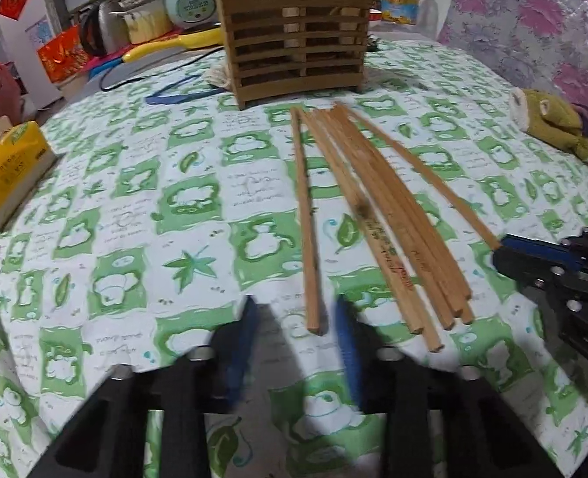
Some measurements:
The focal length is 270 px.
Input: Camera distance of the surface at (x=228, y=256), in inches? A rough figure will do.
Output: about 6 in
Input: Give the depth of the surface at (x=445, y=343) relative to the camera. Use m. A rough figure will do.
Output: about 0.11 m
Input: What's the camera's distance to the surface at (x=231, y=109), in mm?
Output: about 245 mm
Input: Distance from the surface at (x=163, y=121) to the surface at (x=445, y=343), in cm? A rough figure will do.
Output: about 30 cm
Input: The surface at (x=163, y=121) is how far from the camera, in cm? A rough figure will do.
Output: about 24 cm
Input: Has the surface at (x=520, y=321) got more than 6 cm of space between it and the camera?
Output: yes
